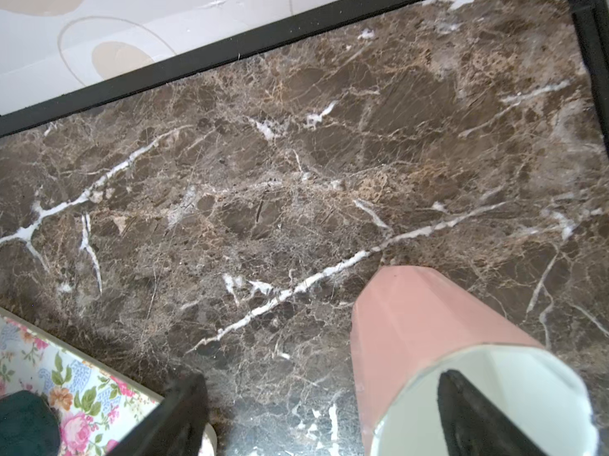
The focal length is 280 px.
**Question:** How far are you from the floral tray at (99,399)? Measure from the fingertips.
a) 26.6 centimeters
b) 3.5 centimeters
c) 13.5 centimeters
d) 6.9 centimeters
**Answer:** a)

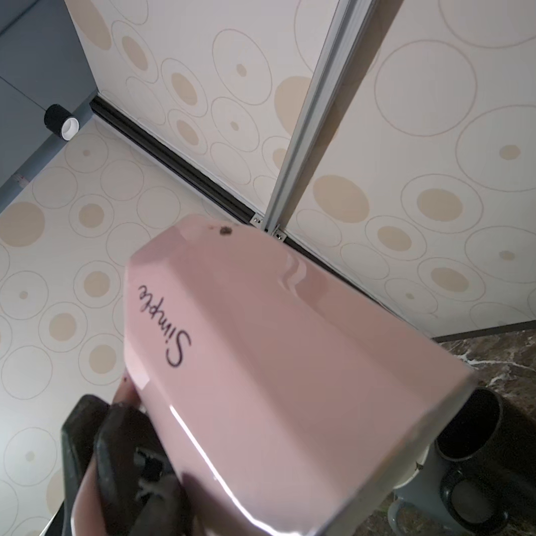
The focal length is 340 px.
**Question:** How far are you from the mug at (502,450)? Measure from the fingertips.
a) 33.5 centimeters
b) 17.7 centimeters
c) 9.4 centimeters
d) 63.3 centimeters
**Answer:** a)

